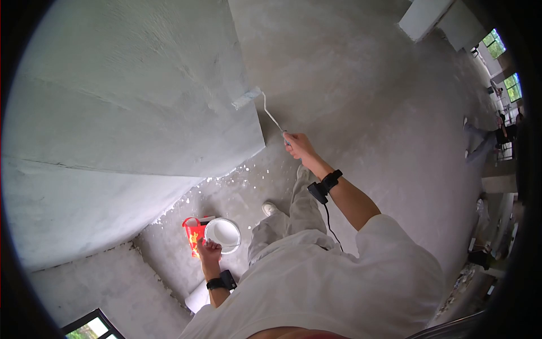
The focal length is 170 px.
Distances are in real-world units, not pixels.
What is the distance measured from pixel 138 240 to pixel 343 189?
2163mm

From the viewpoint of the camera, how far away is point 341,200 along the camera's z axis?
424mm

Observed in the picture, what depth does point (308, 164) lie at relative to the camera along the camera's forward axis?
1.615 feet

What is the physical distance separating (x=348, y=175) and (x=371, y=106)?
939 mm

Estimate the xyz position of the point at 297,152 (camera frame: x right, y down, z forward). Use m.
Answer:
(0.096, -0.030, 0.511)

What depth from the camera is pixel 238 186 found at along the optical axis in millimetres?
1563

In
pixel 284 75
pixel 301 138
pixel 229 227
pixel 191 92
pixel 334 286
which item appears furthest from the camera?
pixel 284 75

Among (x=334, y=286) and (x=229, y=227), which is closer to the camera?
(x=334, y=286)

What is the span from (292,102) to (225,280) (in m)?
1.64

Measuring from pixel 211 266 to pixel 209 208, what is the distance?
1.13 meters

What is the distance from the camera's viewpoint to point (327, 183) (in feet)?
1.48

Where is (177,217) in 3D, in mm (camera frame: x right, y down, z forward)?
(-895, 557, 1531)

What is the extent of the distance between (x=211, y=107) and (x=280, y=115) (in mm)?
1244

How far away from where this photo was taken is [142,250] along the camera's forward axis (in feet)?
4.79

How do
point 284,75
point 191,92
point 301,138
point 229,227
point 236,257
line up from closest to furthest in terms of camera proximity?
point 191,92 < point 301,138 < point 229,227 < point 236,257 < point 284,75

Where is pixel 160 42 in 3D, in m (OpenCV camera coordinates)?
(-0.180, -0.206, 0.203)

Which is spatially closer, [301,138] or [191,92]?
[191,92]

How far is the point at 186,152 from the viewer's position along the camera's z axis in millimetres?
658

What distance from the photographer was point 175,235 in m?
1.51

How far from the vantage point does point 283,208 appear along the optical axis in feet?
4.95

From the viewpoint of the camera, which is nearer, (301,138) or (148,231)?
(301,138)

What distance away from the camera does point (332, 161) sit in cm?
155.3

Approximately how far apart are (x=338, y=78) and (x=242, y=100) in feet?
5.34
